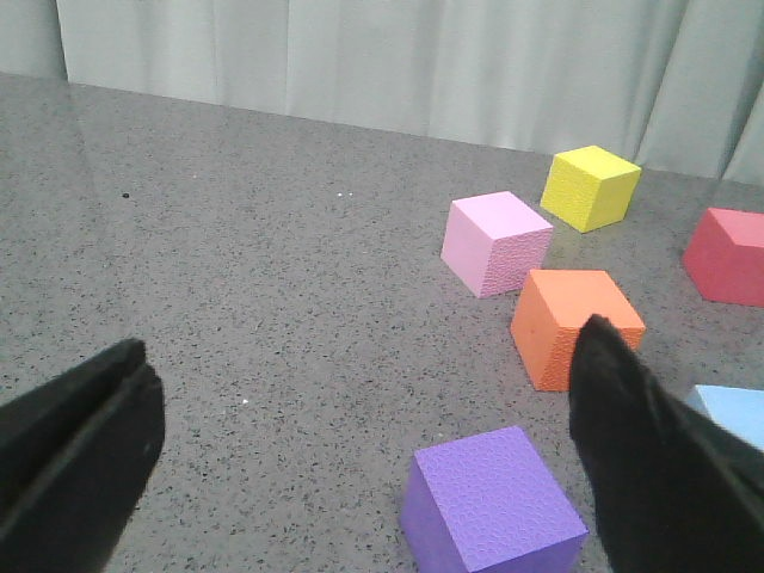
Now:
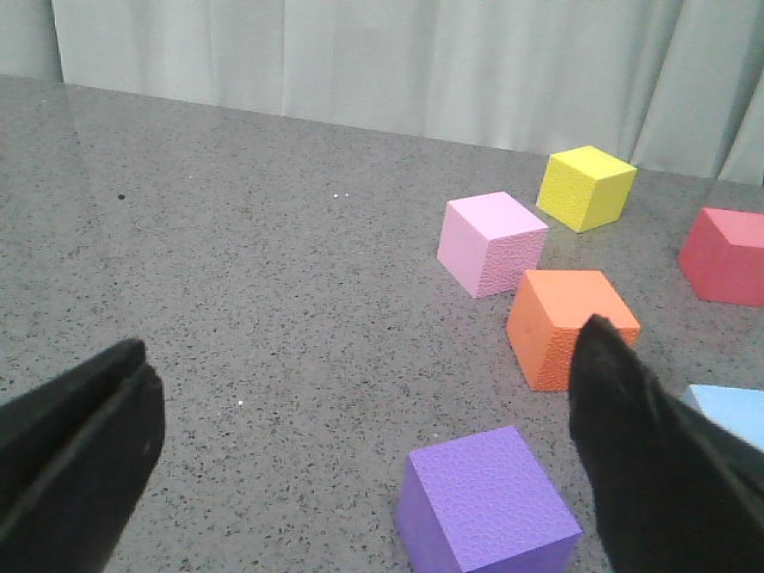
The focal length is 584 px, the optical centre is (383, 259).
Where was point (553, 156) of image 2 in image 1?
[557, 156]
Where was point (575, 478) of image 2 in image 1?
[581, 478]
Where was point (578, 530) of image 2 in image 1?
[584, 530]
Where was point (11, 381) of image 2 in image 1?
[16, 379]
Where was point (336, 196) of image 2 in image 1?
[339, 195]
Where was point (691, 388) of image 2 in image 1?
[697, 388]
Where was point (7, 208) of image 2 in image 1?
[12, 206]
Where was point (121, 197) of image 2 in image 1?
[125, 196]
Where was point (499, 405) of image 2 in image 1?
[504, 405]
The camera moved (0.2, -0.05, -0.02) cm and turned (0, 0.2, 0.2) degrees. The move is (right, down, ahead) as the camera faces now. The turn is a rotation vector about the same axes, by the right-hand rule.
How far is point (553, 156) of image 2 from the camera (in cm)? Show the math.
Match in image 1: (557, 156)
Lens distortion: small
Corrected for the turn = (557, 156) rotated by (0, -0.2, -0.2) degrees = (554, 156)
Shift in x = 554 - 553 = 1 px, too small to triangulate
Depth: about 58.9 cm
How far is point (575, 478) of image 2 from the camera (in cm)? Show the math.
Match in image 1: (581, 478)
Lens distortion: small
Corrected for the turn = (581, 478) rotated by (0, -0.2, -0.2) degrees = (579, 477)
Shift in x = 579 - 575 = 4 px, too small to triangulate
Depth: about 35.2 cm
